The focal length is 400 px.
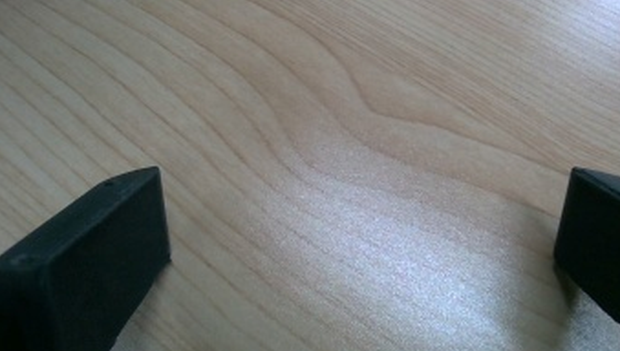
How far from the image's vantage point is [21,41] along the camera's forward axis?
0.131 metres

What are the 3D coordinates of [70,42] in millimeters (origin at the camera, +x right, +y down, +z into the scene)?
(-78, -43, 130)

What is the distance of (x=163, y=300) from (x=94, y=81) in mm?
71

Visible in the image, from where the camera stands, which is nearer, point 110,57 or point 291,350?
point 291,350

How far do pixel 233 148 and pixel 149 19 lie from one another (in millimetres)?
58

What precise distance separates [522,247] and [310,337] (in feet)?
0.191

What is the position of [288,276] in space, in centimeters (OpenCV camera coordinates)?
(-0.5, 2.5, 10.0)

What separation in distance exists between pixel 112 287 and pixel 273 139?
0.059m

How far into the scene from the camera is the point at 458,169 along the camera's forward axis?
0.358ft

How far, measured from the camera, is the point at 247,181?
0.110 m

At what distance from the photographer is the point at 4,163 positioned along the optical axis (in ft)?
0.379

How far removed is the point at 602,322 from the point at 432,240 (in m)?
0.043

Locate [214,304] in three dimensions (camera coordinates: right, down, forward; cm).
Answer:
(-2.3, 3.1, 9.9)

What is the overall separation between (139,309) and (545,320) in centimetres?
9.7

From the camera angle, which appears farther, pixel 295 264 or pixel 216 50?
pixel 216 50

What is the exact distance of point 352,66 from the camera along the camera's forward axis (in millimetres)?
122

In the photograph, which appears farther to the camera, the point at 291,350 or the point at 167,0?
the point at 167,0

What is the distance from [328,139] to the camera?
4.47 inches

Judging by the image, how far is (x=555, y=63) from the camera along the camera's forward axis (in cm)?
12.0

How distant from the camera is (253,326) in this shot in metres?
0.097

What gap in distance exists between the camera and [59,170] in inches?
4.48
